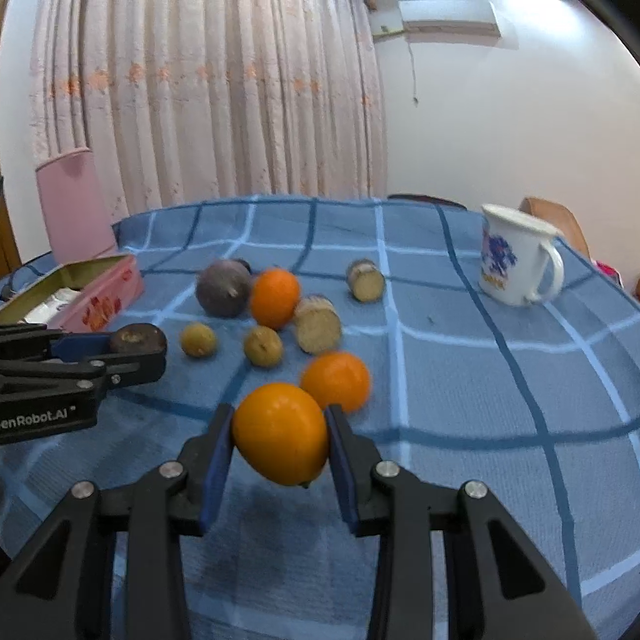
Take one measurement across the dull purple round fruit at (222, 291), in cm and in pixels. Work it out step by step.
True size ≈ 4.9 cm
Endpoints: (220, 316), (226, 259)
Apparent size = √((226 - 220)² + (316 - 259)²) = 57 px
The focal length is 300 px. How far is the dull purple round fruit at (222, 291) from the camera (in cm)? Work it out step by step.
Depth = focal length · true size / apparent size = 300 · 4.9 / 57 = 25.8 cm
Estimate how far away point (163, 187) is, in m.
1.13
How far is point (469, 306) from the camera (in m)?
0.26
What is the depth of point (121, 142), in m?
0.91
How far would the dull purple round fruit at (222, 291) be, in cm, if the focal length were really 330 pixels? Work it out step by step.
Depth = focal length · true size / apparent size = 330 · 4.9 / 57 = 28.4 cm
